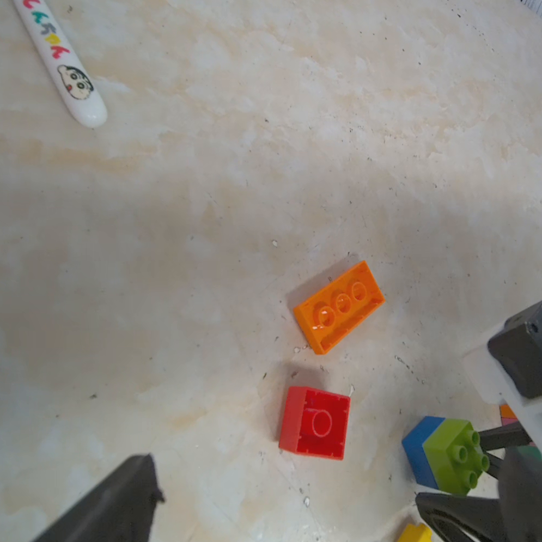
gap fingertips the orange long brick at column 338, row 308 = 13.8 cm
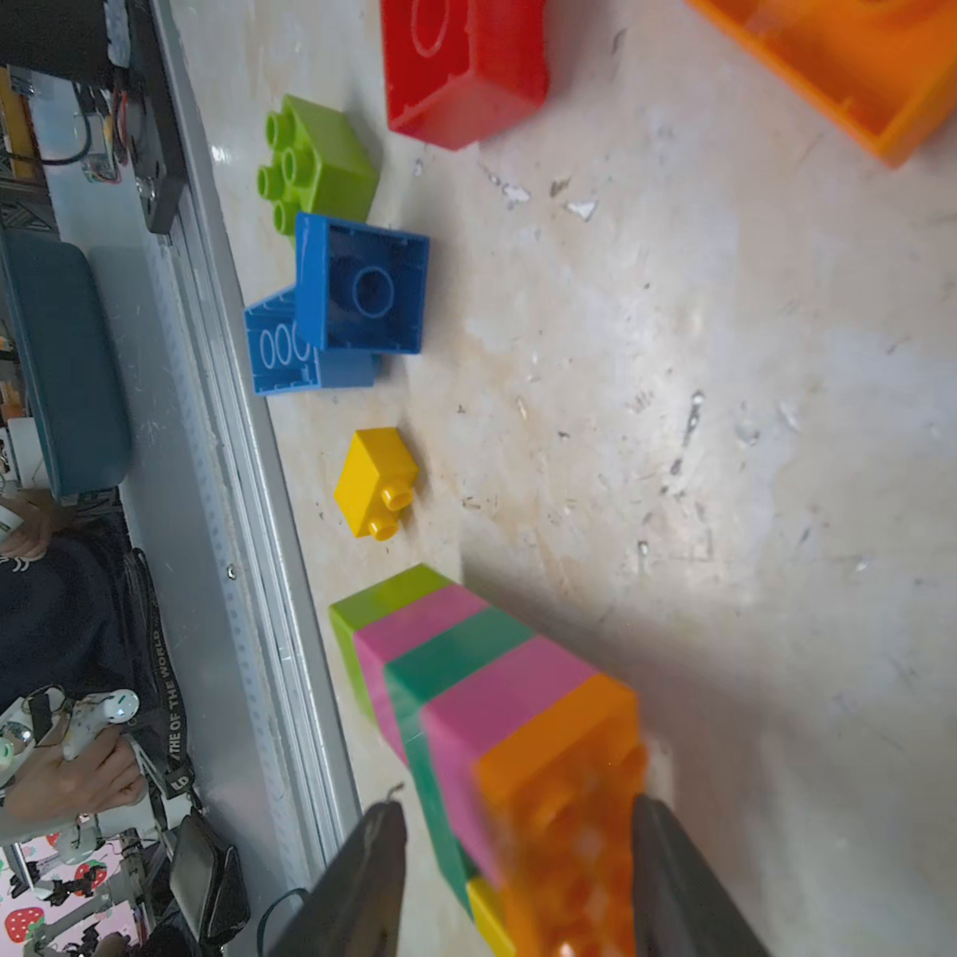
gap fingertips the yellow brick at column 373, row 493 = 11.2 cm
